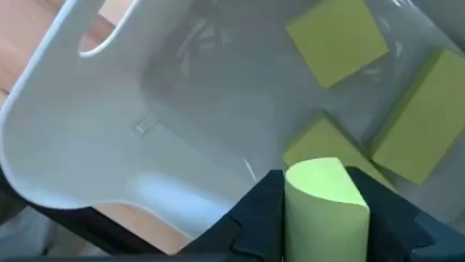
| the yellow-green block at pixel (334,32) physical width | 3.2 cm |
| distance the yellow-green block at pixel (334,32) to the white bin at pixel (85,159) | 10.8 cm |
